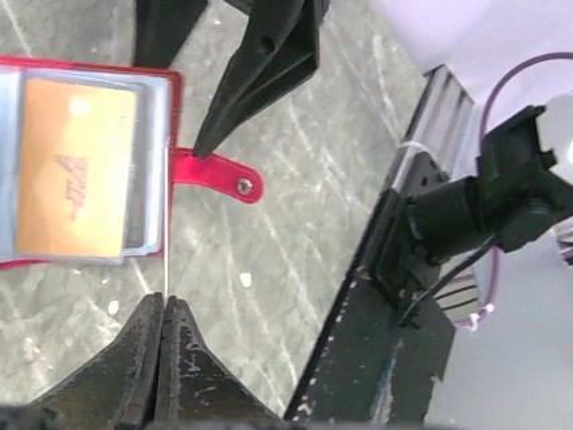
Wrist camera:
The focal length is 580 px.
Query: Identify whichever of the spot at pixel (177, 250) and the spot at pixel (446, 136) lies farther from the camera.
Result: The spot at pixel (446, 136)
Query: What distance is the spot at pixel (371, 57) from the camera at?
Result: 64.7 centimetres
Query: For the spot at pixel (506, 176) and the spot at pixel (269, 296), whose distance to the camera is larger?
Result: The spot at pixel (506, 176)
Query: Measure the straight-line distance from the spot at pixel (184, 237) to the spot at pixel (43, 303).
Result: 10.8 centimetres
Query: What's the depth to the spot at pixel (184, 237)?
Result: 36.8 centimetres
